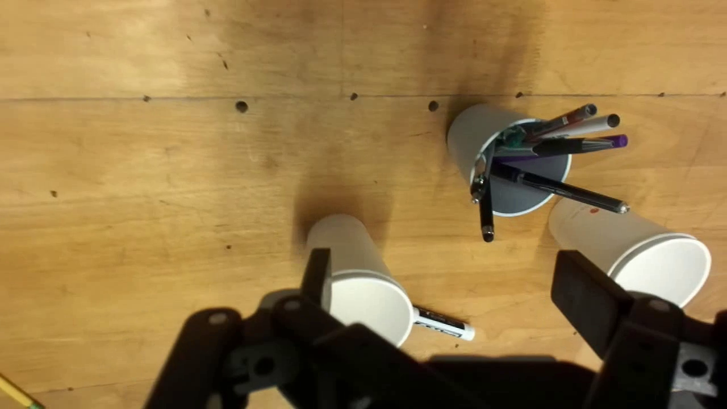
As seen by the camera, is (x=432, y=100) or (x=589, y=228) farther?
(x=589, y=228)

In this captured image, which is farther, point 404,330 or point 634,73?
point 634,73

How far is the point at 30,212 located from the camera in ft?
1.128

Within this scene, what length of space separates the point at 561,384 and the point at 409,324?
0.755 feet

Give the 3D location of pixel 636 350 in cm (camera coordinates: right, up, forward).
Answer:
(5.8, -3.1, 9.0)

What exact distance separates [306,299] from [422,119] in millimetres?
270

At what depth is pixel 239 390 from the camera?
4.28 inches

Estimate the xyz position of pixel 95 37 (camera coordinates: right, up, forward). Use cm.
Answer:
(-19.1, 12.0, 29.4)

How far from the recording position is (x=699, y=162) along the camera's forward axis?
0.434 meters

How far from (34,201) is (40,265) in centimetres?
6.3

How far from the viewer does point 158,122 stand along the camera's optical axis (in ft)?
1.072

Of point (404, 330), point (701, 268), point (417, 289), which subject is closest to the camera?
point (404, 330)

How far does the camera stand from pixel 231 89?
1.061 feet

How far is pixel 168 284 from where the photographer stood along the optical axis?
1.293 ft

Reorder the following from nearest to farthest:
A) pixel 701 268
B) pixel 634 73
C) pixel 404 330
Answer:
1. pixel 404 330
2. pixel 701 268
3. pixel 634 73

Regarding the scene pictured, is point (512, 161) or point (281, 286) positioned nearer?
point (512, 161)

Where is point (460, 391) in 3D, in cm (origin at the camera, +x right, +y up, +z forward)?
(1.7, -3.3, 7.5)

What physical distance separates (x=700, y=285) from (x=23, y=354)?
2.027ft

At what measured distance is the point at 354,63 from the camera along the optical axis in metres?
0.329

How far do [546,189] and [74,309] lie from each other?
1.416ft

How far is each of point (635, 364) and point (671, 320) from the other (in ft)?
0.113

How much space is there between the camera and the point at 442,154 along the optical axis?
1.241ft

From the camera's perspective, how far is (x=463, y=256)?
1.445 ft
